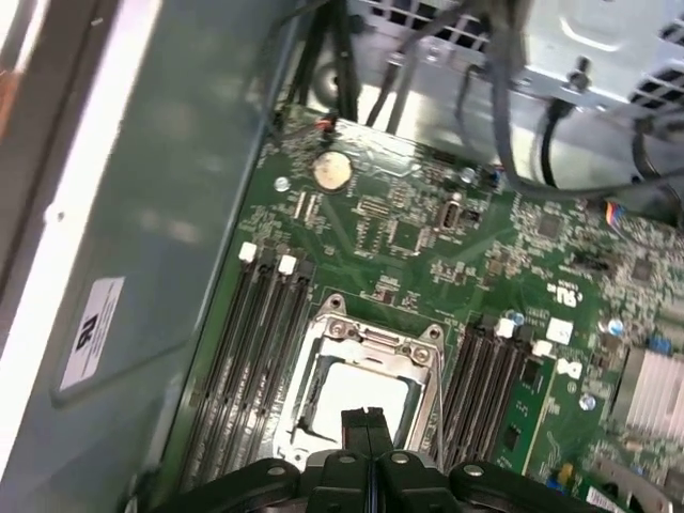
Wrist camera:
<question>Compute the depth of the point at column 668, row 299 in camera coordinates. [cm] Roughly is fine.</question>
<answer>23 centimeters.</answer>
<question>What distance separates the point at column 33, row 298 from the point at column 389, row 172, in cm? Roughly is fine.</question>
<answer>That's roughly 18 centimeters.</answer>
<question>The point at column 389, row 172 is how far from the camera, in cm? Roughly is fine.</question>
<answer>That's 23 centimeters.</answer>
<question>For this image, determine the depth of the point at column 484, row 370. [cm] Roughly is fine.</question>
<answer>It's about 22 centimeters away.</answer>
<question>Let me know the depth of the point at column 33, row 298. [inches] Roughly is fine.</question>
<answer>That's 3 inches.</answer>
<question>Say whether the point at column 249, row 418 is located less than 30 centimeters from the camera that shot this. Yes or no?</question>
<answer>Yes.</answer>
